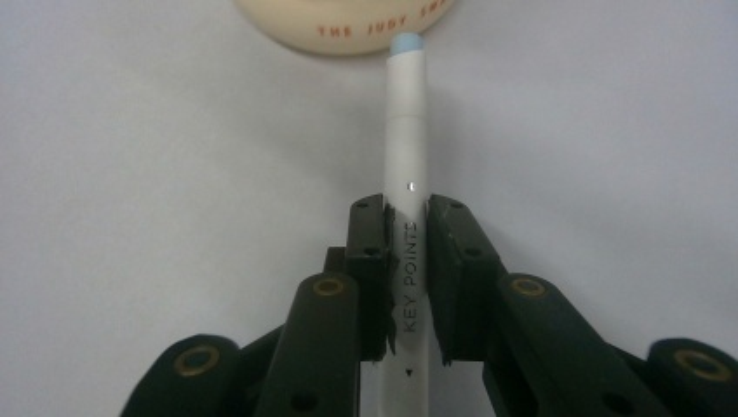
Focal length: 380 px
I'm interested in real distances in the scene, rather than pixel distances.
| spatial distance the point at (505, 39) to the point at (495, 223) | 8 cm |
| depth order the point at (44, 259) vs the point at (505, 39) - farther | the point at (505, 39) |
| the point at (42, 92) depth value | 15 cm |
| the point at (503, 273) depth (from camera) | 7 cm |
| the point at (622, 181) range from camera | 14 cm |
